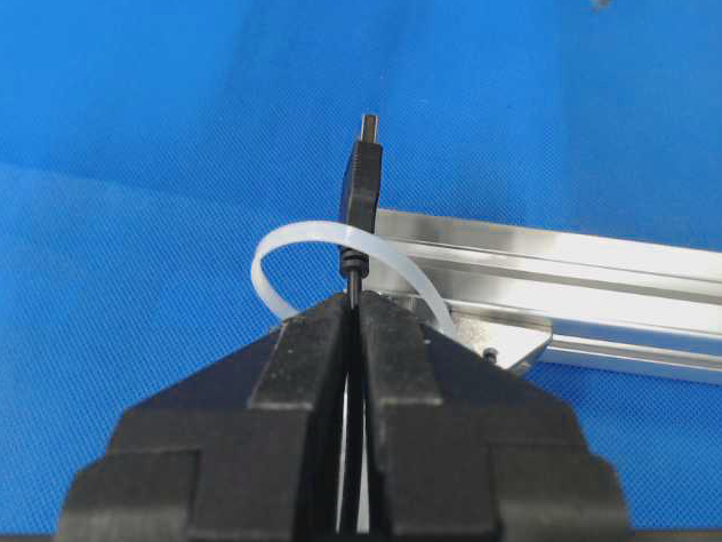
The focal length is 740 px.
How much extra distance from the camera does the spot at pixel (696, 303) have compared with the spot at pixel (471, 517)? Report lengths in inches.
4.4
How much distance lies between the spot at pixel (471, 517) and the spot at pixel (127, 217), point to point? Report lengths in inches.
6.9
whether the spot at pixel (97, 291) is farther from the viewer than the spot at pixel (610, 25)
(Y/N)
N
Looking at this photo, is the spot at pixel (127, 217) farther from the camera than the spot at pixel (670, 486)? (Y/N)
Y
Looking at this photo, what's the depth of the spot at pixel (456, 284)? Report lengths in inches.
7.5
